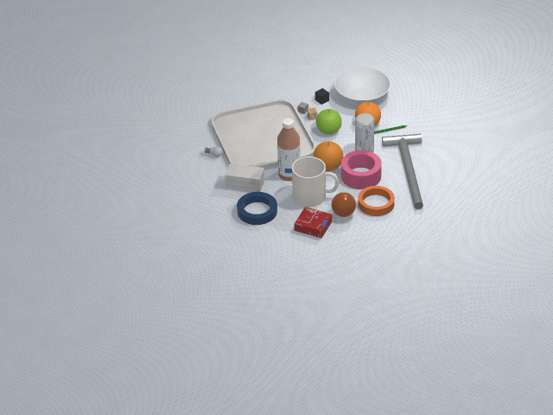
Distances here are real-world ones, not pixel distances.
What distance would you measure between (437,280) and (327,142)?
1.822 feet

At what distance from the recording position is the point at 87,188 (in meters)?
4.181

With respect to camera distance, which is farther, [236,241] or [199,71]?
[199,71]

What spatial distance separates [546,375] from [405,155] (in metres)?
0.859

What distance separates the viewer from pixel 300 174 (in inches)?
162.42

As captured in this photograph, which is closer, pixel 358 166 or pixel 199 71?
pixel 358 166

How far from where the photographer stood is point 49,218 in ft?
13.420

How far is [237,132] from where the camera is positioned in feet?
14.252

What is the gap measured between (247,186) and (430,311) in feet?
2.190

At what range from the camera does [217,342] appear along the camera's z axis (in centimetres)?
372.5

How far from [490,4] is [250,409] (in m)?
1.832

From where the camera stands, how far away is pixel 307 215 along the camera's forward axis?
4.029 m

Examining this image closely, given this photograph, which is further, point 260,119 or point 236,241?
point 260,119

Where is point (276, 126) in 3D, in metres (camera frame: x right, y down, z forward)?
(-0.001, -0.233, 4.360)

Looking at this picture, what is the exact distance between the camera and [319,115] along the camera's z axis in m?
4.304

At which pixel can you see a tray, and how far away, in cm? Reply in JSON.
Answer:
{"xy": [258, 132], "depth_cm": 434.1}

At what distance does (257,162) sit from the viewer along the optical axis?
4242 mm

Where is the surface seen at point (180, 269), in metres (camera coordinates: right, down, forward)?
(-0.250, 0.160, 3.926)
